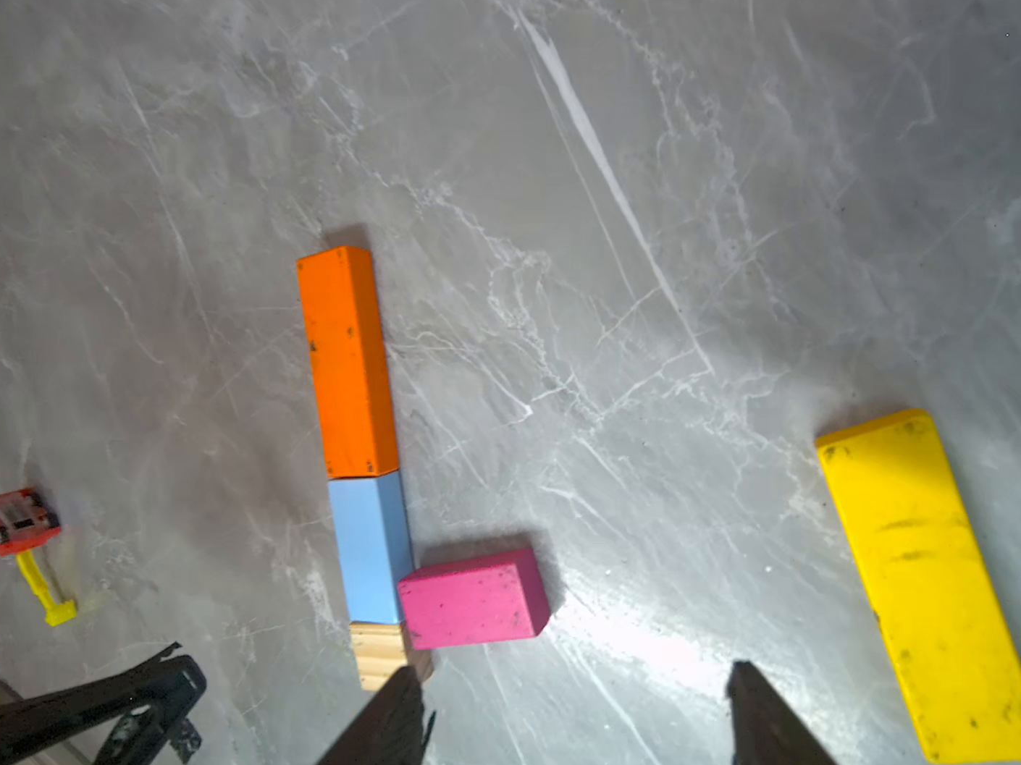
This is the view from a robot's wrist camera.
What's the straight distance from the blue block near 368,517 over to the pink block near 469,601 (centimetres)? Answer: Best guess: 5.6 cm.
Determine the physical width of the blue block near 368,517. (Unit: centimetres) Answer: Approximately 3.2 cm.
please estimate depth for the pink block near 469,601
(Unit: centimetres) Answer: About 19.3 cm from the camera.
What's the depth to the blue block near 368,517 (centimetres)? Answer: Around 20.7 cm.
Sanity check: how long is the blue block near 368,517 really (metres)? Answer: I make the blue block near 368,517 about 0.060 m.
